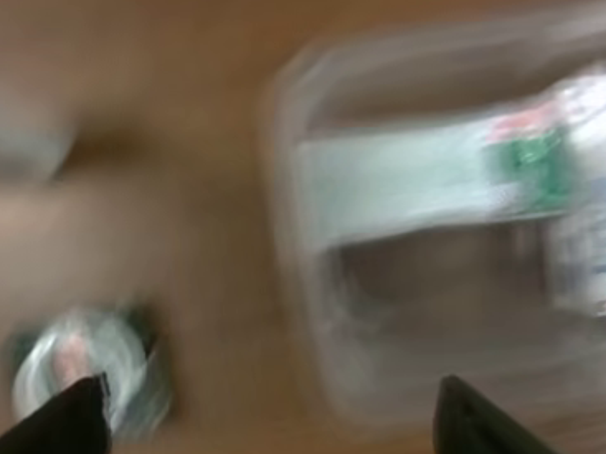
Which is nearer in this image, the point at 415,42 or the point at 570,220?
the point at 570,220

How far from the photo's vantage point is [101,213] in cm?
27.8

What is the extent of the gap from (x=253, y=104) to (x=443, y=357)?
163 mm

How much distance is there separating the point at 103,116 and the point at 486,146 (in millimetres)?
193

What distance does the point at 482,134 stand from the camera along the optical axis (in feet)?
0.81

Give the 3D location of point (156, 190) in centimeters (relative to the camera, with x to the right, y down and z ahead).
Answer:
(-7.8, -1.9, 27.8)

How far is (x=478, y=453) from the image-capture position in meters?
0.08

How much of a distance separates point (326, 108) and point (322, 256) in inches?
3.05

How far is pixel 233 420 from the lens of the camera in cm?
27.8

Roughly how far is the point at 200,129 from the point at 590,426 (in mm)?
252

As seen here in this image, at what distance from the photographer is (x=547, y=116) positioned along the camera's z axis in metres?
0.25

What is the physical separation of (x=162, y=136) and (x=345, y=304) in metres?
0.13

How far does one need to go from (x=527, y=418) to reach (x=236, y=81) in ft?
0.75

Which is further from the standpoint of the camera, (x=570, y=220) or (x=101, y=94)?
(x=101, y=94)

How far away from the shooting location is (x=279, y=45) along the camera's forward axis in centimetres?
28.0

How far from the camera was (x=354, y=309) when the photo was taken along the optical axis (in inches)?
10.99

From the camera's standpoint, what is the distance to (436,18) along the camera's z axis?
0.28 m

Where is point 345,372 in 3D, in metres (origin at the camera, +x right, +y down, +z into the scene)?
(0.022, 0.075, 0.279)

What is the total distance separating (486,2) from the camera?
0.28m

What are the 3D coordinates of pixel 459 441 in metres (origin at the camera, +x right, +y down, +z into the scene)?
(0.024, 0.033, 0.085)

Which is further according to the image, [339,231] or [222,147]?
[222,147]
